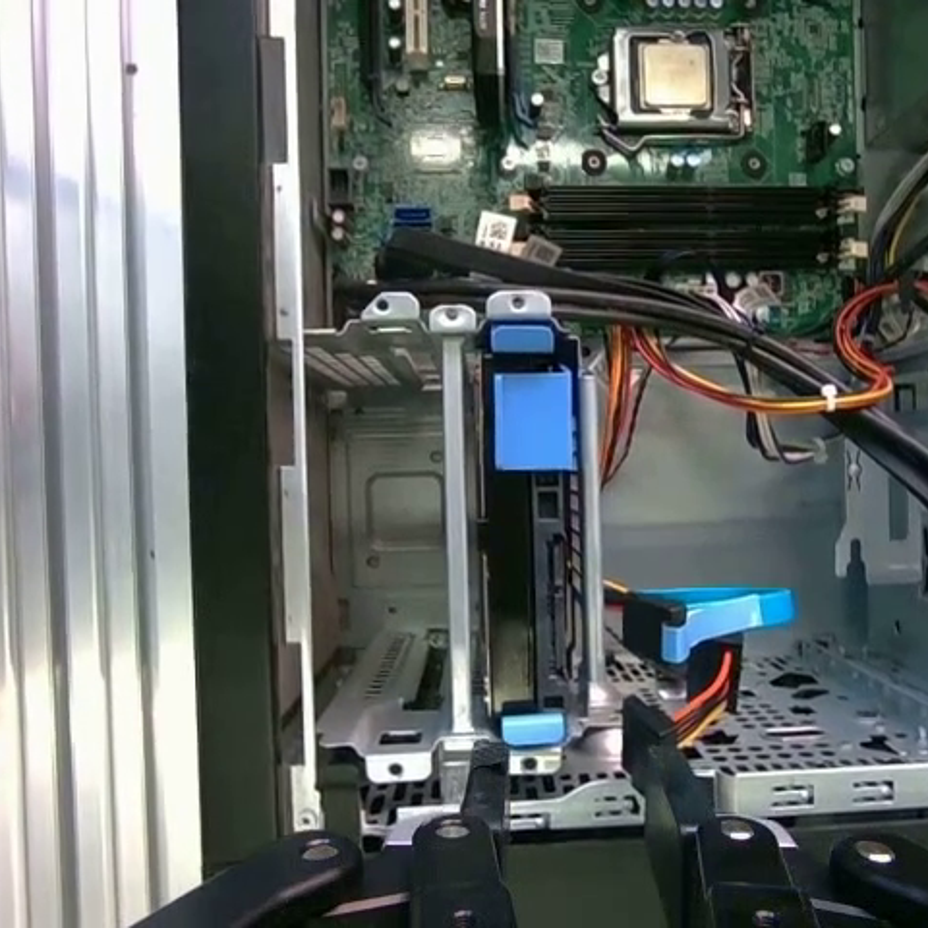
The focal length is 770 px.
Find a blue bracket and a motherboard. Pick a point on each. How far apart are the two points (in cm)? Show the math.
Blue bracket: at (718, 609), depth: about 17.9 cm
Motherboard: at (658, 140), depth: about 34.9 cm
Difference in the image plane: about 18.6 cm
Depth difference = 34.9 - 17.9 = 17.0 cm
Straight-line distance = sqrt(difference in the image plane^2 + depth difference^2) = sqrt(18.6^2 + 17.0^2) = 25.2 cm
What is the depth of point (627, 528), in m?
0.366
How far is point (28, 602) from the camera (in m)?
0.349
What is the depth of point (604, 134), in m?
0.347
